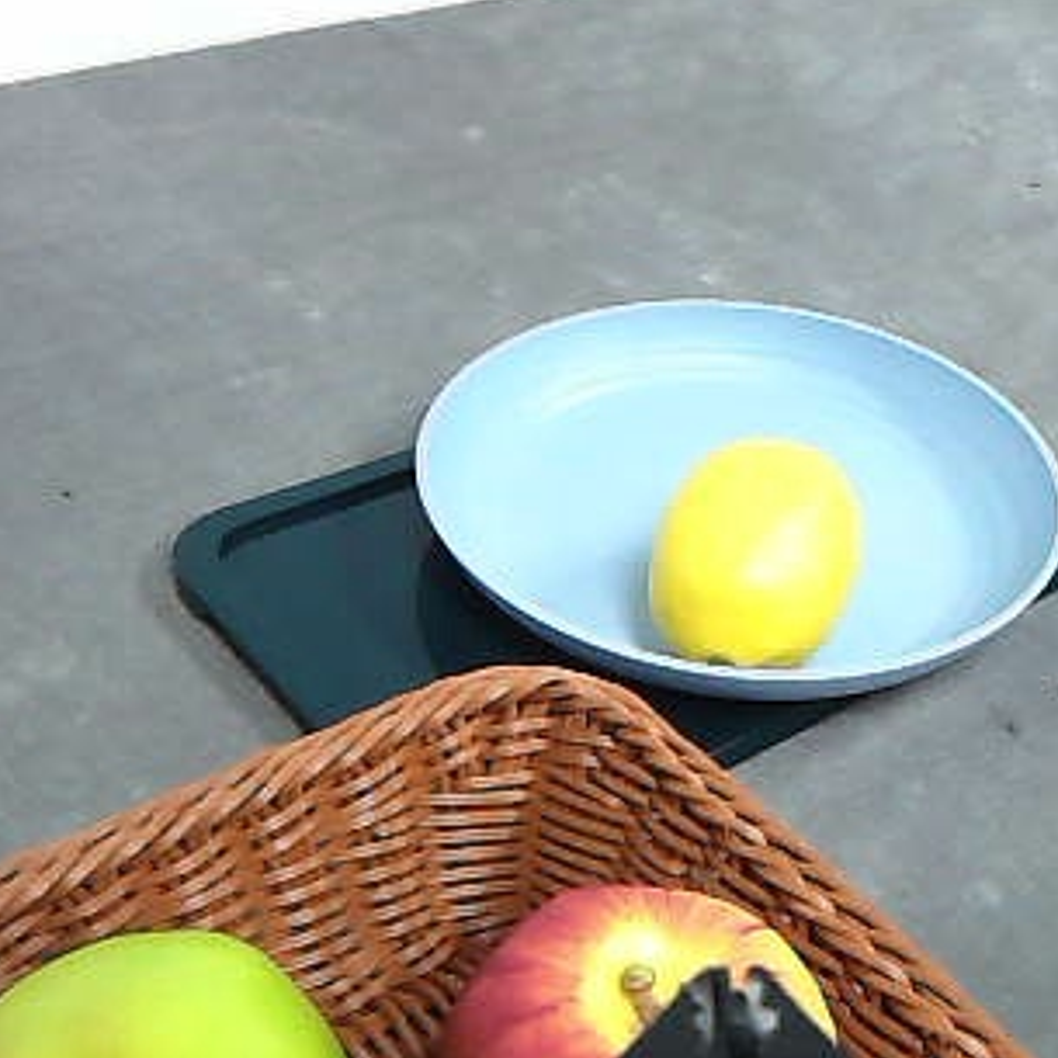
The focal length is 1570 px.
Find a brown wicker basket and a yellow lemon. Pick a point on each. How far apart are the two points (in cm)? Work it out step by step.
Brown wicker basket: pixel (372, 848), depth ≈ 35.0 cm
Yellow lemon: pixel (757, 546), depth ≈ 42.1 cm
Difference in the image plane ≈ 11.4 cm
Depth difference = 42.1 - 35.0 = 7.1 cm
Distance = sqrt(difference in the image plane^2 + depth difference^2) = sqrt(11.4^2 + 7.1^2) = 13.4 cm
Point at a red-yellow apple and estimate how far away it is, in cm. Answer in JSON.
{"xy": [594, 959], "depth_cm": 28.6}
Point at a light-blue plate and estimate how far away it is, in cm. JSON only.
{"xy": [556, 442], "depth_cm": 53.0}
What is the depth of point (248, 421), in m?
0.531
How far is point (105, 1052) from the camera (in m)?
0.259
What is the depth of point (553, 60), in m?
0.777
